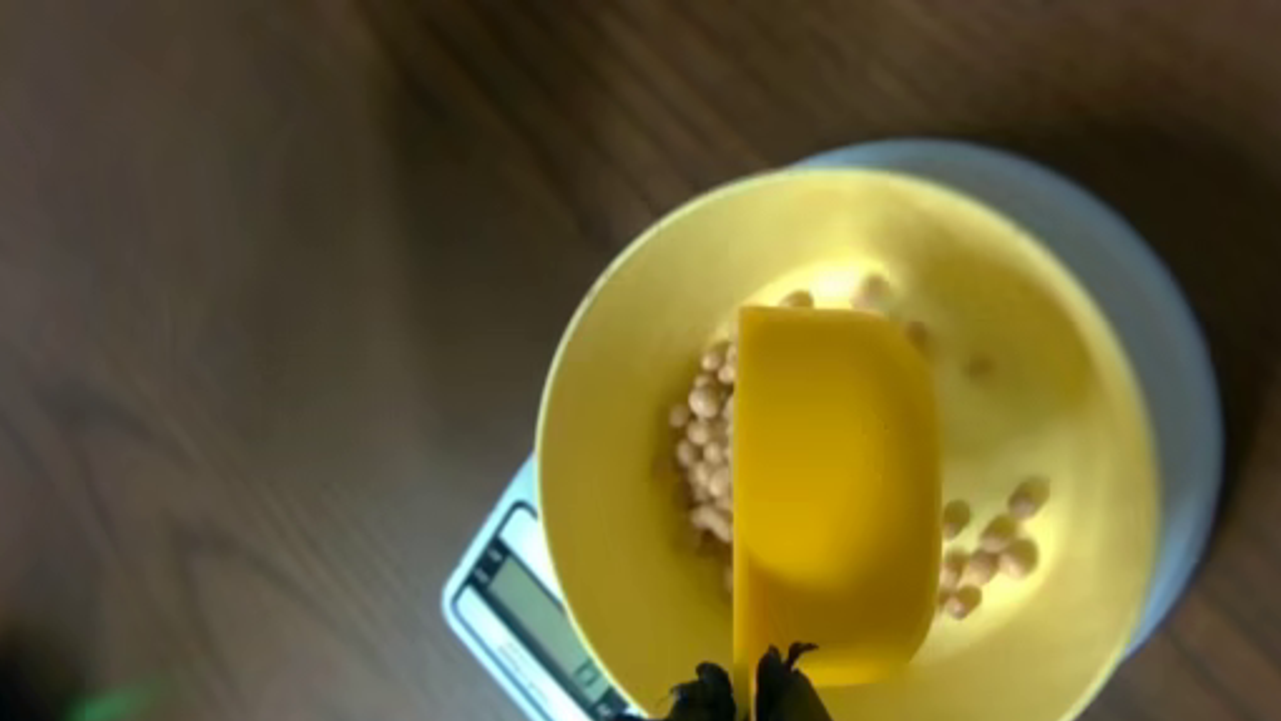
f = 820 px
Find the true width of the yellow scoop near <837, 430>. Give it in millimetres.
The yellow scoop near <837, 430>: about 29 millimetres.

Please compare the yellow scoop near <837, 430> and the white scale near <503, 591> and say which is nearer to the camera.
It's the yellow scoop.

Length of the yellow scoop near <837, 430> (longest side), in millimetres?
I'd guess 54 millimetres.

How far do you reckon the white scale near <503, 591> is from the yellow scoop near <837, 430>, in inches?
About 7.1 inches, straight-line.

